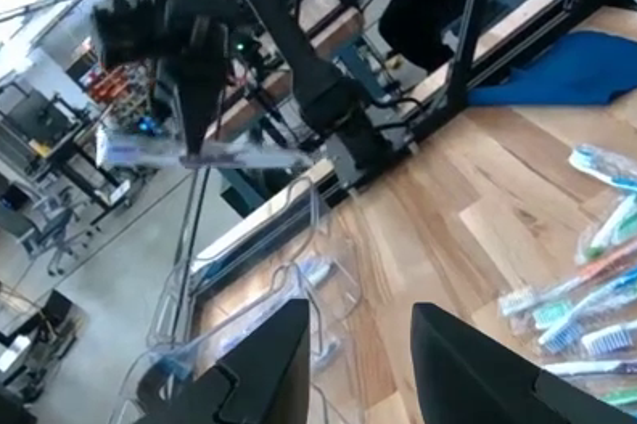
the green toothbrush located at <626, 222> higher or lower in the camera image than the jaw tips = higher
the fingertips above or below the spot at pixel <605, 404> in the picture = above
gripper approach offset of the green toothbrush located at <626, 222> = 30 cm
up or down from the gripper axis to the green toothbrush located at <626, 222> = down
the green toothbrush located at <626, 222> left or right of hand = right
